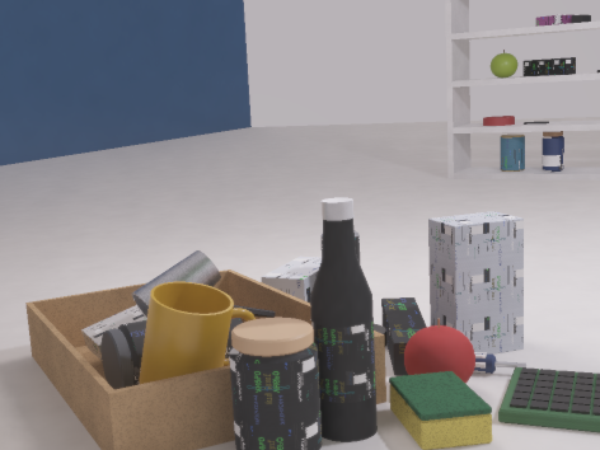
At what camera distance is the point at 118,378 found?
2.952 feet

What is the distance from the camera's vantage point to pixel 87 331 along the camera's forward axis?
1057 millimetres

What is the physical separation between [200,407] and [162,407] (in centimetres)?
3.9

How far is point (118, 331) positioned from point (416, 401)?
0.330 m

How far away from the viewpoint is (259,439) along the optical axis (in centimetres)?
76.0

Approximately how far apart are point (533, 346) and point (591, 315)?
0.534 feet

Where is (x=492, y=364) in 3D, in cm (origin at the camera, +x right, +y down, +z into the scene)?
(21.7, 15.8, 97.3)

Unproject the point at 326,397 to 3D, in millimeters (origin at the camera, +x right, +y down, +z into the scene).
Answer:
(25, 166, 816)

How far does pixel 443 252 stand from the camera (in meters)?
1.040

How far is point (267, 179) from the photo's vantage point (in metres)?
2.964

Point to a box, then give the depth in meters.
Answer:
(478, 279), 1.028 meters

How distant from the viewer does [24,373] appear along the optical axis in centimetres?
105.4

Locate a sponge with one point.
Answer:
(440, 411)

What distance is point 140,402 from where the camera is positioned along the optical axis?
0.776 metres

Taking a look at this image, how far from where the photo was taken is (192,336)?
814 millimetres
